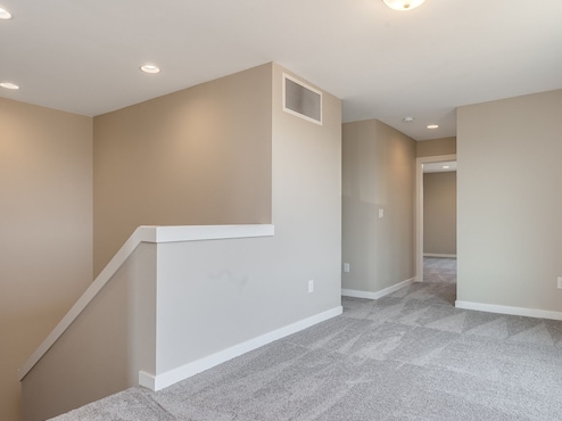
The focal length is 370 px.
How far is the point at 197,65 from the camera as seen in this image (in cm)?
327

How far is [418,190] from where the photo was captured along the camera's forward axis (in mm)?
6136

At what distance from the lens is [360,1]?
7.42ft

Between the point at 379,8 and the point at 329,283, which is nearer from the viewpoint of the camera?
the point at 379,8

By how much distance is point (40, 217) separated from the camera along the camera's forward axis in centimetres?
447

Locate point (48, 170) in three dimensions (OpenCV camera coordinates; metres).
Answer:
(-2.76, -0.47, 4.56)

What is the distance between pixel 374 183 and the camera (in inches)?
193

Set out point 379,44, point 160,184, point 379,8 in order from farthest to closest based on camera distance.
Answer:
point 160,184 > point 379,44 > point 379,8

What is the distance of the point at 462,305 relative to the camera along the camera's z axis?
4.14 meters

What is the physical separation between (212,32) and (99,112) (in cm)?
272

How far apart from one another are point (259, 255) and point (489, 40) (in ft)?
7.81

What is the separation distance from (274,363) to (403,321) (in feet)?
5.48

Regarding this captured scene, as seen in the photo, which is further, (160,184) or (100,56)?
(160,184)

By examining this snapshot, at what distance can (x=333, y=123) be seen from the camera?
3.98 meters

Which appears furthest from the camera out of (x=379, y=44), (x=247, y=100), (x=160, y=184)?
(x=160, y=184)

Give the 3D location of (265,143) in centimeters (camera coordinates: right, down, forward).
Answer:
(-13, -57, 318)

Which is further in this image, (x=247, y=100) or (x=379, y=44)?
(x=247, y=100)

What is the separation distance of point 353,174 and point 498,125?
185 centimetres

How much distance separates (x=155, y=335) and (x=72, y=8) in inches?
83.2

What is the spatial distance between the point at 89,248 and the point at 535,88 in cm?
549

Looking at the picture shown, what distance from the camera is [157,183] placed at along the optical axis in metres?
4.19

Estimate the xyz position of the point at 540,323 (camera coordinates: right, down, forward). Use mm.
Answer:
(2573, 1121, 3455)

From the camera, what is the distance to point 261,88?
324 centimetres
